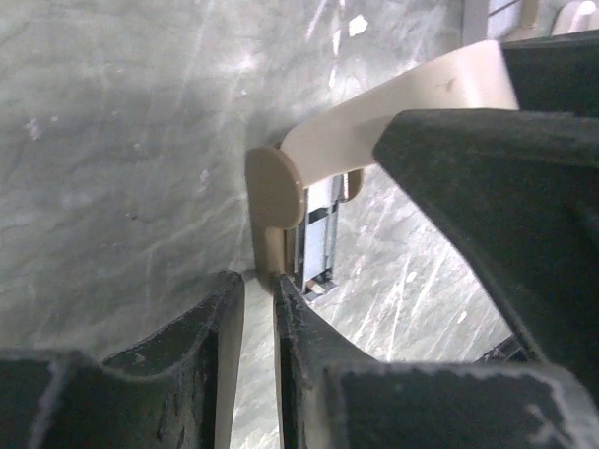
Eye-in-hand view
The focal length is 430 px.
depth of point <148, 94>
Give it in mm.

Maybe 106mm.

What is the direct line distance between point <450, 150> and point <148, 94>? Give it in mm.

They're about 75mm apart.

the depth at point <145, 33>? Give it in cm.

The camera is 10.0cm from point <145, 33>.

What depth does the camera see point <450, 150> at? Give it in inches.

Estimated at 2.8in.

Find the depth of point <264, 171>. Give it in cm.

About 13.1cm from the camera.

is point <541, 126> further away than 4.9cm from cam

Yep.

